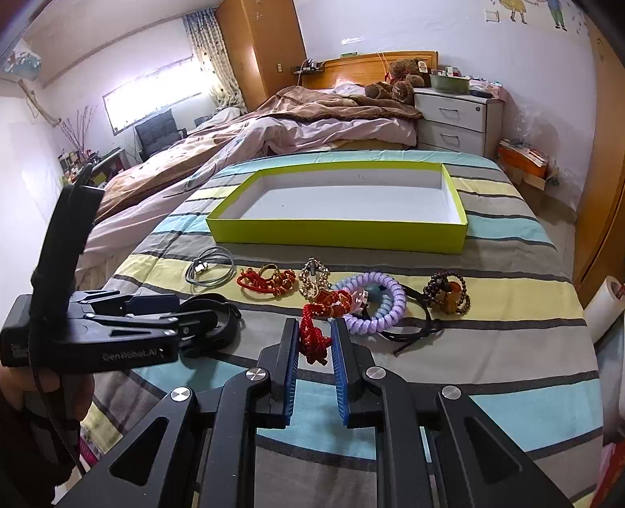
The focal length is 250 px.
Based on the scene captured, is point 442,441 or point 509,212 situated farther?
point 509,212

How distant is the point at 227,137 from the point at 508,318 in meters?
1.412

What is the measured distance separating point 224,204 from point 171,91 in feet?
9.730

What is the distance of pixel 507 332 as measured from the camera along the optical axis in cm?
13.5

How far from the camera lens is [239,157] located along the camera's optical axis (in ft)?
2.389

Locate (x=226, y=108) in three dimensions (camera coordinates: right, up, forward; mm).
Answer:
(-983, 1680, 2350)

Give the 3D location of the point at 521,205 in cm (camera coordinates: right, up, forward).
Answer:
(28.1, 7.0, 23.9)

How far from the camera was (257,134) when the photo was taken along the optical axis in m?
0.749

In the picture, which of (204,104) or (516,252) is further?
(204,104)

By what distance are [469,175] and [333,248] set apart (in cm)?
26.3

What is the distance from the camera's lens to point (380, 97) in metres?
1.159

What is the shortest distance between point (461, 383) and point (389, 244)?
0.445ft

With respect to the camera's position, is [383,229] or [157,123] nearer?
[383,229]

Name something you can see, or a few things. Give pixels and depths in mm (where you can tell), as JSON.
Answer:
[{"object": "white nightstand", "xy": [455, 115], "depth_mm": 890}, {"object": "red knotted cord ornament", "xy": [314, 336]}, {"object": "rumpled duvet", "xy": [254, 136], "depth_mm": 743}, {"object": "empty yellow-green box", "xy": [338, 232], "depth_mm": 225}]

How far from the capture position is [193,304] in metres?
0.205

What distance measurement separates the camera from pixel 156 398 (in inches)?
5.60

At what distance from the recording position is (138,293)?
0.250 meters

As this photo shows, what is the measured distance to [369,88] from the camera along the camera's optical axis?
1.173m
